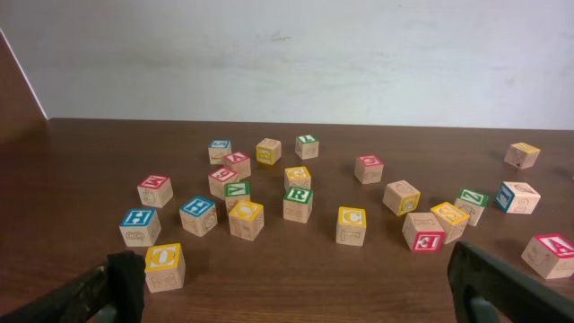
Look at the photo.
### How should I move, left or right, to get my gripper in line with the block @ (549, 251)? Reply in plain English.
With respect to the fingers, the block @ (549, 251) is located on the right.

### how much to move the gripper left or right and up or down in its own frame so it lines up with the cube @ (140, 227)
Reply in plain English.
To line the gripper up with the cube @ (140, 227) in its own frame, it should move 155 millimetres left and 125 millimetres down.

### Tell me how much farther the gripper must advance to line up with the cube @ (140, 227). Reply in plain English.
To be level with the cube @ (140, 227), the gripper must still advance 174 millimetres.

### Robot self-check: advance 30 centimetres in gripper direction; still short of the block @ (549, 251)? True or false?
false

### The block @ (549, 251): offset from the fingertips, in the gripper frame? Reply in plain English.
The fingertips will meet the block @ (549, 251) after a gripper-frame move of 259 millimetres right, 132 millimetres down and 147 millimetres forward.

